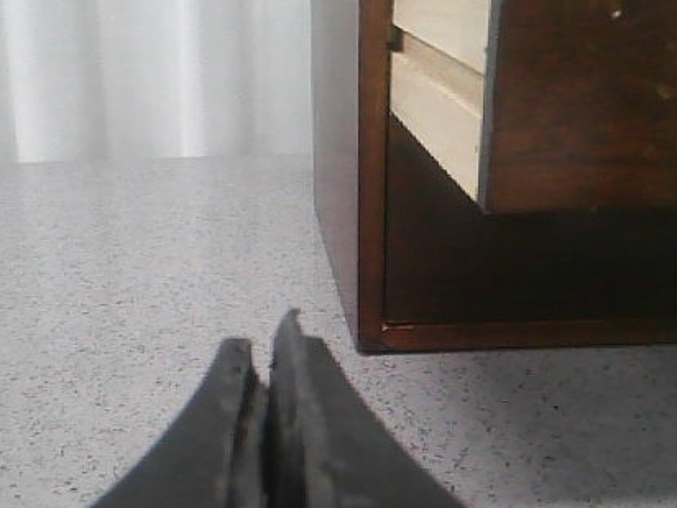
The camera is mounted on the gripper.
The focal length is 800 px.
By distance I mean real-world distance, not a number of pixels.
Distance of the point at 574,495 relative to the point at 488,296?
11.1 centimetres.

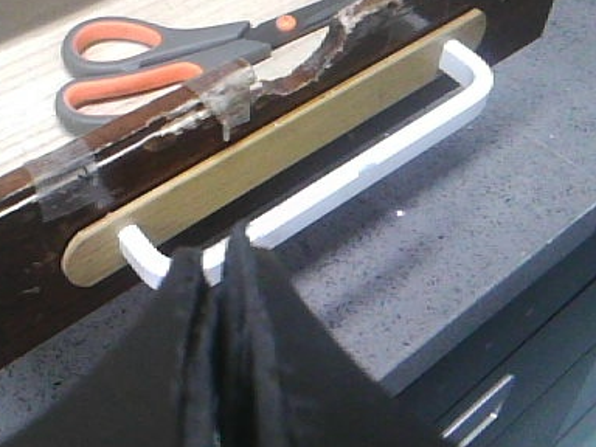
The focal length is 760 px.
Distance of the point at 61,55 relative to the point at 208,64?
7.4 centimetres.

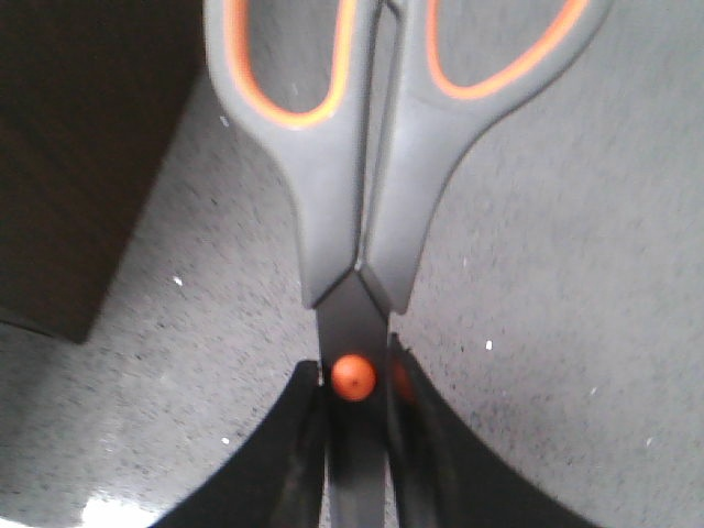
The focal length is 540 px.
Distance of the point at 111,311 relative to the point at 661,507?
37.8 centimetres.

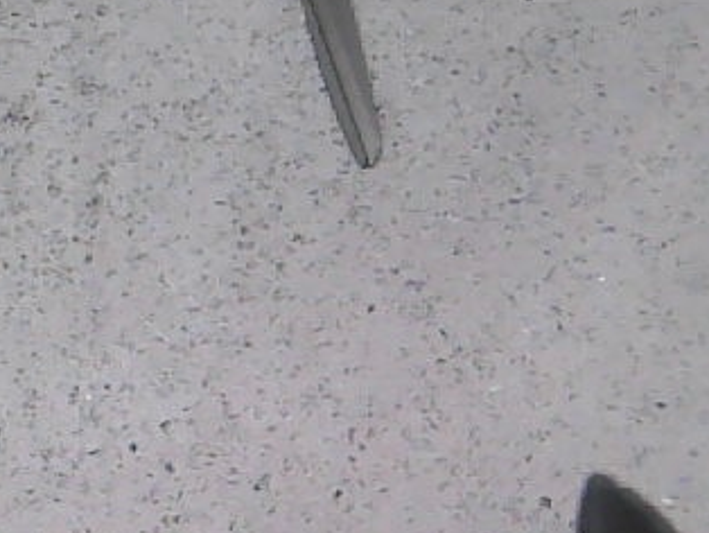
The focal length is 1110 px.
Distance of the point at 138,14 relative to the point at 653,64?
16.2 centimetres.

